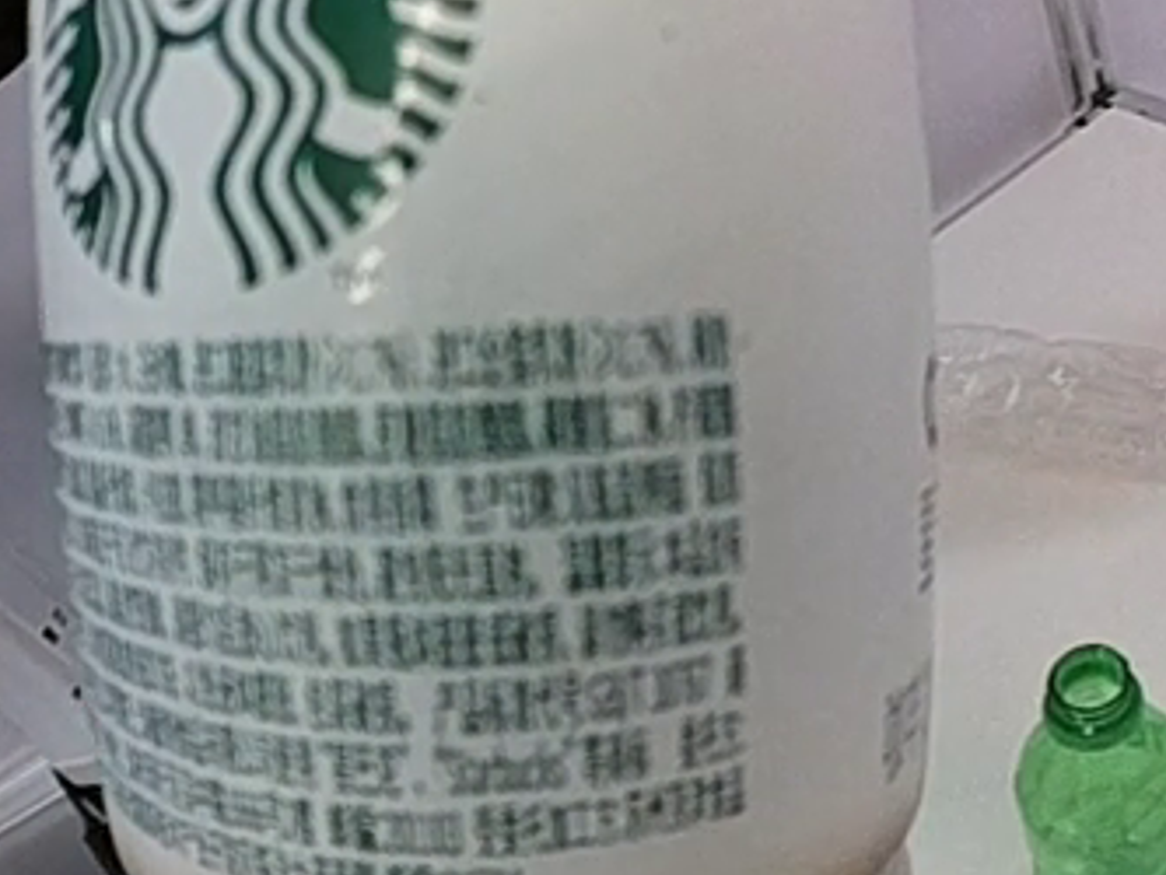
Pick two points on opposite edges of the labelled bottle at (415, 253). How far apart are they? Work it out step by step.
Real span ≈ 4.4 cm
Opposite edges: (40, 253), (926, 253)
Span in the image = 926 − 40 = 886 px
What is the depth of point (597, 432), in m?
0.047
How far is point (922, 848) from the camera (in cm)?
45.0
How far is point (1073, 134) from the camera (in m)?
0.799
